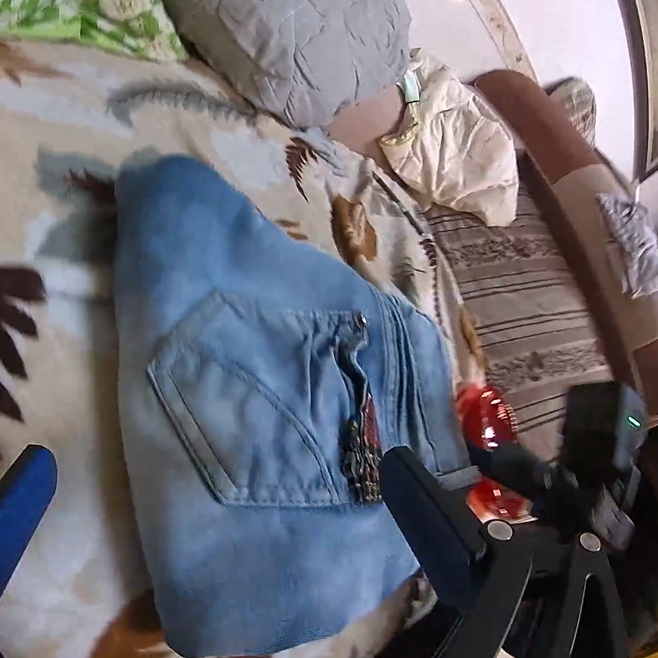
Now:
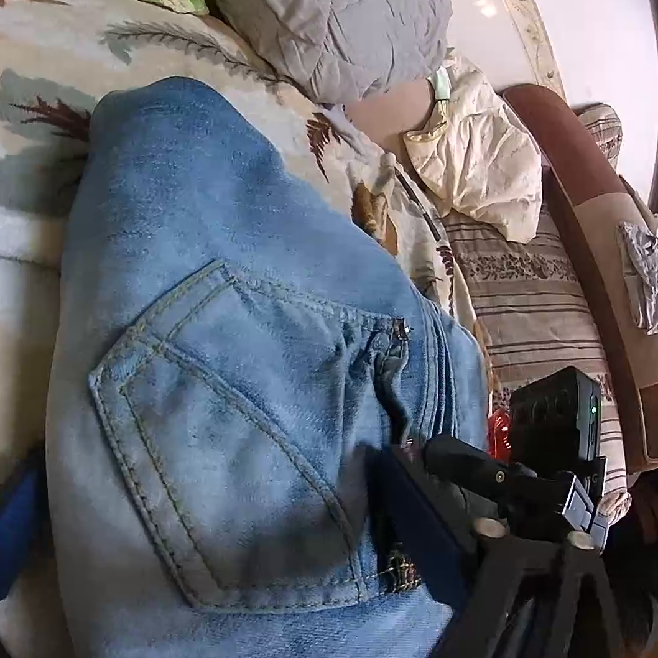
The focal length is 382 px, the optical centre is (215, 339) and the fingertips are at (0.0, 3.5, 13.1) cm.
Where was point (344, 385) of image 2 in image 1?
[310, 360]
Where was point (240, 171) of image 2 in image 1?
[226, 226]
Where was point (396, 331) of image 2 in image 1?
[355, 322]
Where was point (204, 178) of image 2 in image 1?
[202, 235]
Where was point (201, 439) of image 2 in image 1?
[217, 397]
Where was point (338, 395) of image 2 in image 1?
[305, 366]
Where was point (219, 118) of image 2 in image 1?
[207, 189]
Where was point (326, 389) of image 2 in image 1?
[297, 363]
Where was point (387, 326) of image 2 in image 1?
[348, 319]
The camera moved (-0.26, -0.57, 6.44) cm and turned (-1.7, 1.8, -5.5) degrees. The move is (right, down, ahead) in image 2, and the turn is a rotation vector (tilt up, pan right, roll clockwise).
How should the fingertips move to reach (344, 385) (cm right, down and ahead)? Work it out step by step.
Match in image 1: (310, 360)
Lens distortion: small
Corrected for the turn = (310, 360) rotated by (1.7, -1.8, 5.5) degrees = (295, 357)
Parallax in x = 295 - 344 = -49 px
Pixels from centre = 295 - 215 = 80 px
Depth = (focal length · move right - pixels from centre · move ahead) / parallax = (382 · (-0.26) - 80 · 6.44) / (-49) = (-99.32 - 515.2) / (-49) = -614.52 / (-49) = 12.5 cm
Right of the camera ≈ 4.4 cm
Down from the camera ≈ 1.6 cm
Offset = (right, down, depth) - fingertips = (4.4, 1.6, 12.5) - (0.0, 3.5, 13.1) = (4.4, -1.9, -0.6) cm
Would closing now pinch that exact spot? no
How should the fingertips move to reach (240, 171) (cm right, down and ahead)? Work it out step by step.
Match in image 1: (226, 226)
Lens distortion: too large to triangulate
Estimated depth ≈ 12.4 cm
Right of the camera ≈ 0.9 cm
Down from the camera ≈ -5.8 cm
Offset = (right, down, depth) - fingertips = (0.9, -5.8, 12.4) - (0.0, 3.5, 13.1) = (0.9, -9.3, -0.7) cm
Would closing now pinch that exact spot? no
